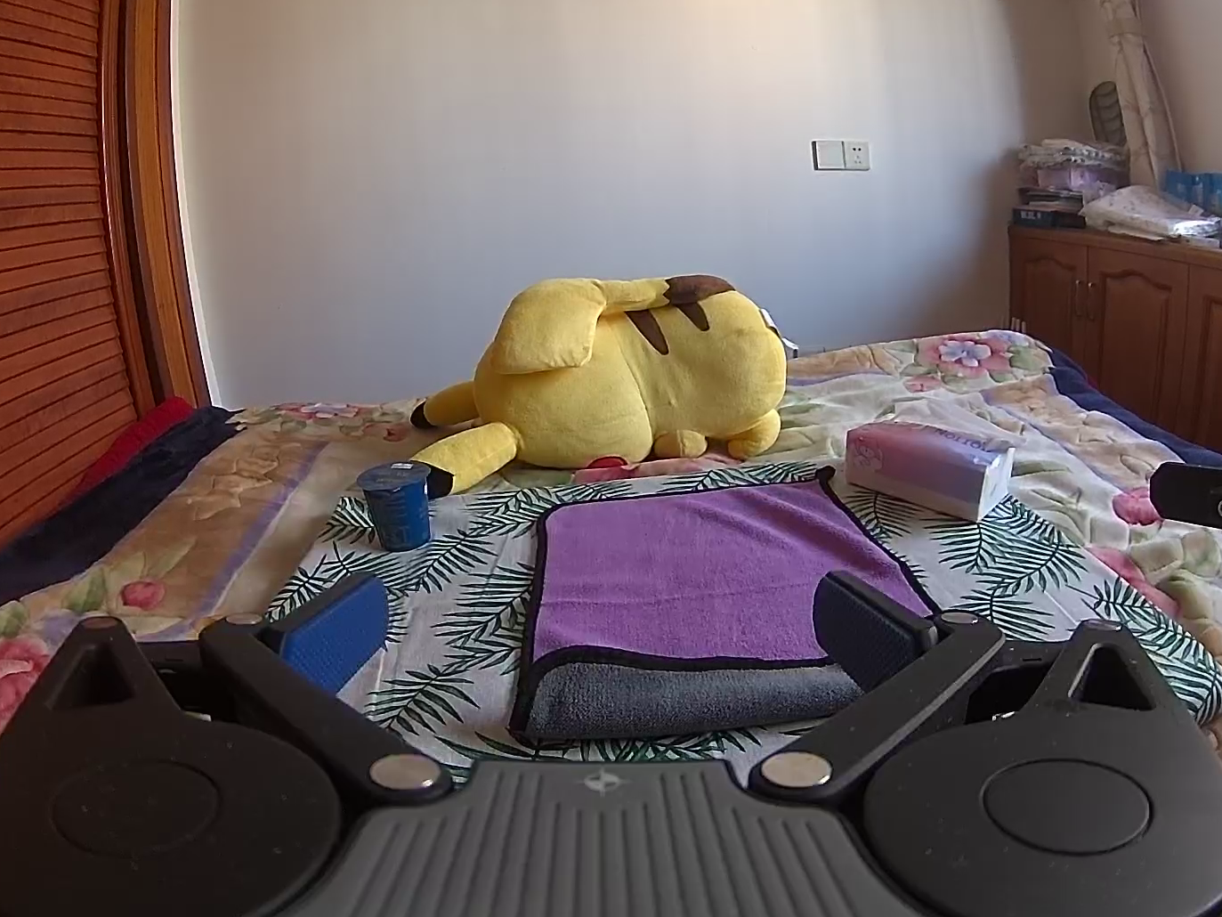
Give an estimate of the overall length of the blue cup. Measure in cm.
Answer: About 7.6 cm
How wide do my fingers need to spread to hold the blue cup, in cm?
Answer: About 5.3 cm
Which of the two, the yellow plush toy or the floral bedspread at 230,536, is further from the camera?
Answer: The yellow plush toy
